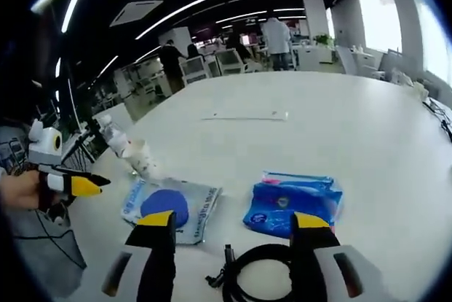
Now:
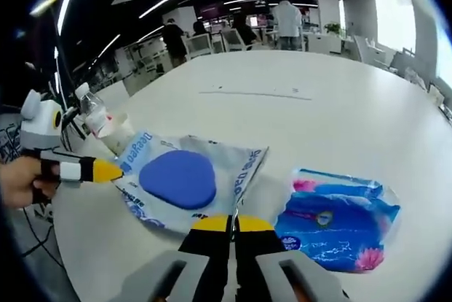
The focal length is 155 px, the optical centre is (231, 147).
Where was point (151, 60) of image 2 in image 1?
[150, 81]
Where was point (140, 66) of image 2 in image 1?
[139, 86]
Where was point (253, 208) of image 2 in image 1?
[237, 199]
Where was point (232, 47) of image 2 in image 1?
[227, 68]
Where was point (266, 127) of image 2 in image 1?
[248, 145]
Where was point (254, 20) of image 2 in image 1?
[246, 39]
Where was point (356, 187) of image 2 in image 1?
[312, 182]
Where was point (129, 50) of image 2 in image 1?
[127, 71]
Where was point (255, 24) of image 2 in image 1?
[247, 42]
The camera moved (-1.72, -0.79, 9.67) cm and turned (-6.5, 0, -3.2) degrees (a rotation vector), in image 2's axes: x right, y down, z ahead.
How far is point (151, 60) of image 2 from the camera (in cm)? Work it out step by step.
In image 1: (150, 81)
Lens distortion: too large to triangulate
Depth by eye ≈ 354.2 cm
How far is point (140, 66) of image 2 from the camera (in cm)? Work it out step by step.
In image 1: (139, 86)
Lens distortion: too large to triangulate
Depth by eye ≈ 385.0 cm
